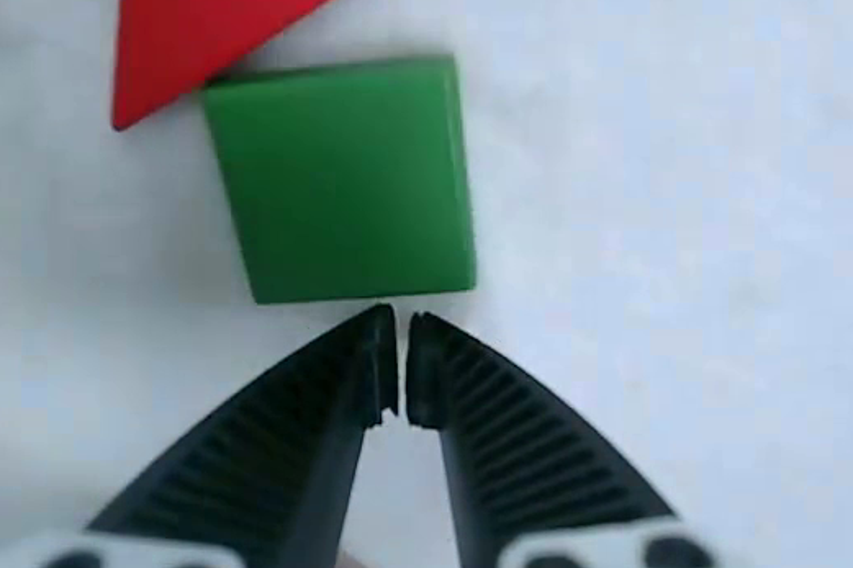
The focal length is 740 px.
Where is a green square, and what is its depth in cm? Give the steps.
Position in the image: (343, 159)
Edge pixels: (228, 194), (466, 172)
Span in pixels = sqrt((466 - 228)^2 + (194 - 172)^2) = 239 px
Real span ≈ 3.4 cm
Depth = focal length * real span / span in pixels = 740 * 3.4 / 239 = 10.5 cm
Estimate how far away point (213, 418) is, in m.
0.099
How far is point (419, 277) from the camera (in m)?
0.112
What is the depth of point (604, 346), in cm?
12.5
